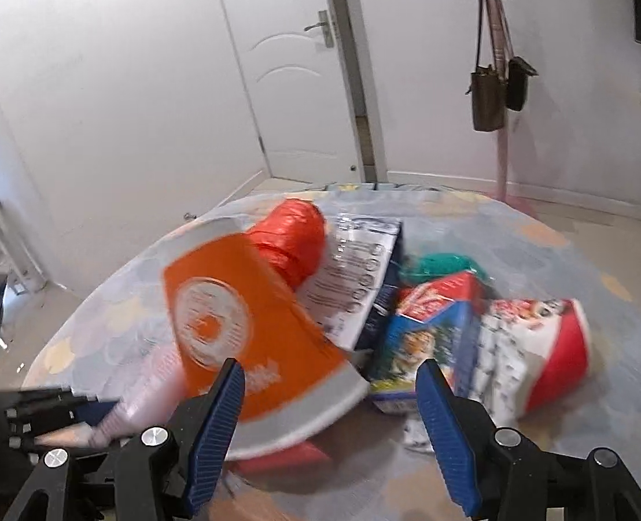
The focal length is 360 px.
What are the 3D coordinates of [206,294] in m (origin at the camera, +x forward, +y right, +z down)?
(0.151, -0.050, 0.015)

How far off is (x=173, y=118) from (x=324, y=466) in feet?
5.973

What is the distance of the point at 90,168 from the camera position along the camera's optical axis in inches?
52.60

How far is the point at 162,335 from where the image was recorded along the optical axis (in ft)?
0.892

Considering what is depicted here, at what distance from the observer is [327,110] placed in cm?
167.7

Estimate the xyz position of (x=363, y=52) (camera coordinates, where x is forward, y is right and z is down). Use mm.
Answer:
(1488, 193, -1000)

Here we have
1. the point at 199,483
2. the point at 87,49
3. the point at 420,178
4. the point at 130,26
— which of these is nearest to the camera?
the point at 199,483

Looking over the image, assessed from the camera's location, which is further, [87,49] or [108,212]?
[108,212]

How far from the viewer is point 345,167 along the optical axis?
1853 millimetres

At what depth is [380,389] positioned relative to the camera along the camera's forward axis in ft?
0.591

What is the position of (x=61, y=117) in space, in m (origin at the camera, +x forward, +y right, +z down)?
(1.140, -1.117, -0.636)

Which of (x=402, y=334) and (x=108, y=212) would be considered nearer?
(x=402, y=334)

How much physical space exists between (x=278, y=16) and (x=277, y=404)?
1.825 m

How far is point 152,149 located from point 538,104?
5.923 feet

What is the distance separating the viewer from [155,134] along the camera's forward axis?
1553 millimetres

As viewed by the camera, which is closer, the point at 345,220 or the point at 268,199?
the point at 345,220

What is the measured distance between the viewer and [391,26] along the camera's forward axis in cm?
133.6

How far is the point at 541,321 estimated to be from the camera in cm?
17.0

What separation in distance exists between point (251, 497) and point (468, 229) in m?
0.273

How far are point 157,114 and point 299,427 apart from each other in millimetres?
1783

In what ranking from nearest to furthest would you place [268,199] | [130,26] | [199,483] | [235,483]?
[199,483] < [235,483] < [268,199] < [130,26]

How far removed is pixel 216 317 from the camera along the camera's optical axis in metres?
0.149

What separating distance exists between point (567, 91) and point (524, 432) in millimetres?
1584
